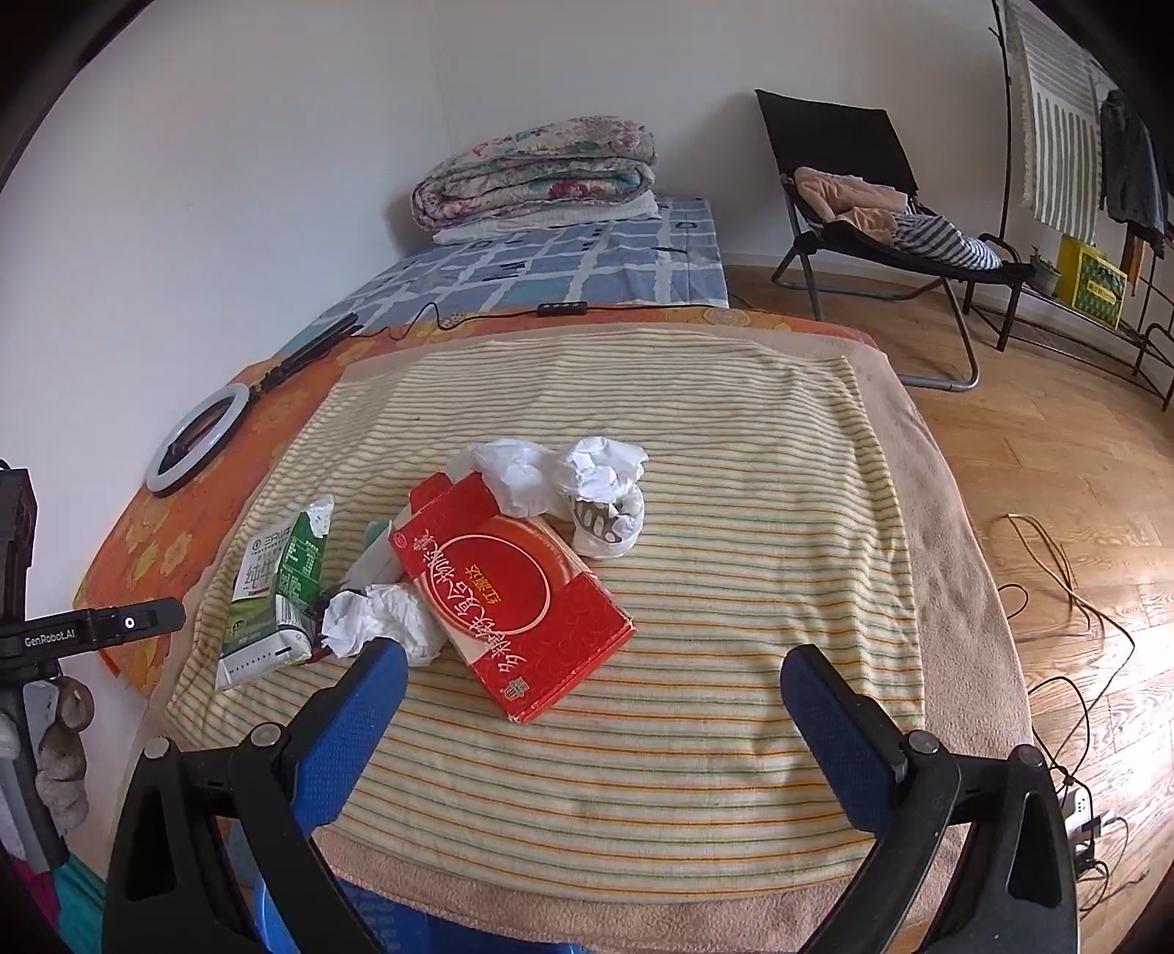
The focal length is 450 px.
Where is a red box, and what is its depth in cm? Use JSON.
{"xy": [532, 621], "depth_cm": 21.7}
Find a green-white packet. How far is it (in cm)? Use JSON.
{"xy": [271, 627], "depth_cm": 20.9}
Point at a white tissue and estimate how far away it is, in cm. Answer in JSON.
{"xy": [393, 610], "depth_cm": 22.7}
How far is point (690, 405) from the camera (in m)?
0.366
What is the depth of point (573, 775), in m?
0.194
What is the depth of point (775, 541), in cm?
27.2
